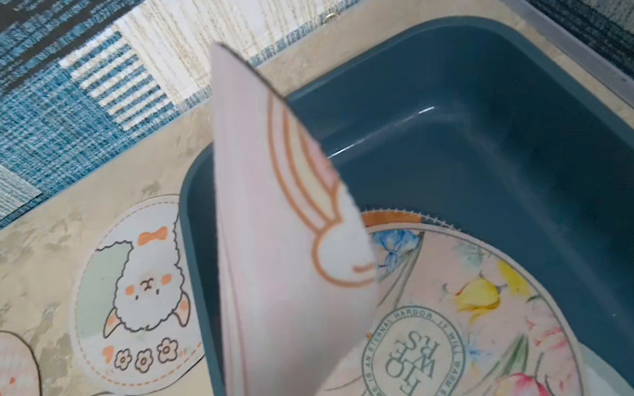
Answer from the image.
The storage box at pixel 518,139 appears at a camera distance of 289mm.
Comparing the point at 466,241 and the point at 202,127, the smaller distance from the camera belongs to the point at 466,241.
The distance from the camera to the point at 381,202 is 303mm.
